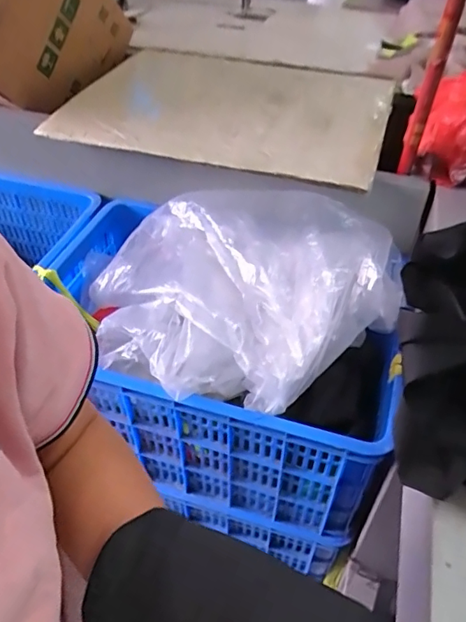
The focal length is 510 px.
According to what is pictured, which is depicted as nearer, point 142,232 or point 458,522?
point 458,522

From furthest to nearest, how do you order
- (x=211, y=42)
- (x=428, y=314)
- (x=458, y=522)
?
(x=211, y=42), (x=428, y=314), (x=458, y=522)

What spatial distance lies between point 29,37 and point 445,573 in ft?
3.321

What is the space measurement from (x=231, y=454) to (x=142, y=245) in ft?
1.194

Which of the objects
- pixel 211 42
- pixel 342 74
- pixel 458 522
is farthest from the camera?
pixel 211 42

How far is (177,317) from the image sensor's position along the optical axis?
758mm

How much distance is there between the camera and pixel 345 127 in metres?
0.899

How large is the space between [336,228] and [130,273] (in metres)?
0.335

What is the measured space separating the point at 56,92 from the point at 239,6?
619 millimetres

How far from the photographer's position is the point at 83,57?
104.7 centimetres

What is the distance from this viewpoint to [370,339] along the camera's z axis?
2.796ft

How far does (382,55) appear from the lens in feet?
3.833

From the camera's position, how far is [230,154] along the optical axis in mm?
863

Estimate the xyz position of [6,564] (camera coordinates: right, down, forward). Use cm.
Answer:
(-10.8, 12.1, 24.9)

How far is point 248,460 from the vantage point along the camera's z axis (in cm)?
75.9

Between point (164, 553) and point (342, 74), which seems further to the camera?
point (342, 74)

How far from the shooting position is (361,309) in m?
0.719

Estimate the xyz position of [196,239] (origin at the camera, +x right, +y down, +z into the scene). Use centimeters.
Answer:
(-6.1, -11.8, 83.5)

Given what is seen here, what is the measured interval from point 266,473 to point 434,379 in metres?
0.404

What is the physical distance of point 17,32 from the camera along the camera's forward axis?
0.880m

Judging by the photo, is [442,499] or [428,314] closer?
[442,499]

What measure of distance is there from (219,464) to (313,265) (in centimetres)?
35.1

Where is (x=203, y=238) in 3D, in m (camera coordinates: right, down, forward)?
(-0.048, -0.118, 0.819)
